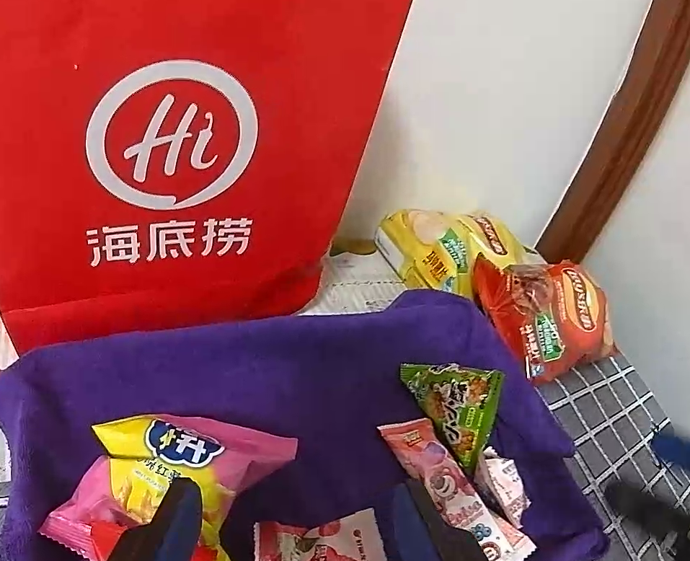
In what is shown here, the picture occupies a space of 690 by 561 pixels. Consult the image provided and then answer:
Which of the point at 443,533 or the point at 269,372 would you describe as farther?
the point at 269,372

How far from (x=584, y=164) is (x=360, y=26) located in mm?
518

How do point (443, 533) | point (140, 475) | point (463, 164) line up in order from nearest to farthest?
point (443, 533), point (140, 475), point (463, 164)

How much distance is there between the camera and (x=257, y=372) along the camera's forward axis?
0.907ft

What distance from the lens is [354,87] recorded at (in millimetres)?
222

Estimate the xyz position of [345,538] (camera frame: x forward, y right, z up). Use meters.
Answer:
(0.202, 0.003, -0.132)

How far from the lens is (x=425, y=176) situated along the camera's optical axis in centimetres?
47.1

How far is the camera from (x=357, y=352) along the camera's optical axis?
12.20 inches

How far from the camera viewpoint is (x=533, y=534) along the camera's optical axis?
24.9 centimetres

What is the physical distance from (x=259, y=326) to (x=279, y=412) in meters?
0.057

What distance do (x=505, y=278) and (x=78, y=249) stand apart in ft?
1.058

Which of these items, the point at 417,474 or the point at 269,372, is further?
the point at 269,372

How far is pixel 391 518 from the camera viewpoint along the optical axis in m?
0.232

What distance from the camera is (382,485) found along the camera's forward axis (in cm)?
25.0

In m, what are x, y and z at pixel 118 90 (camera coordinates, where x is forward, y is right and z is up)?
(0.167, -0.096, 0.090)

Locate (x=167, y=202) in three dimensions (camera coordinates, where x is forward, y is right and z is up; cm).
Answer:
(22.0, -9.2, 4.5)

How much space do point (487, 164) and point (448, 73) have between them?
0.474 feet

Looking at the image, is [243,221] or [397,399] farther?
[397,399]

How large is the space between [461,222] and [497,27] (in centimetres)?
21.0

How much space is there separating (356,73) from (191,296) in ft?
0.556

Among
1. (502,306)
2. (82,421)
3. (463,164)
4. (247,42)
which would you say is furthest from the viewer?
(463,164)

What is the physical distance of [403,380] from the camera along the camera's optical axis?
31.3 centimetres

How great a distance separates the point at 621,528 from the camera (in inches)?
10.65
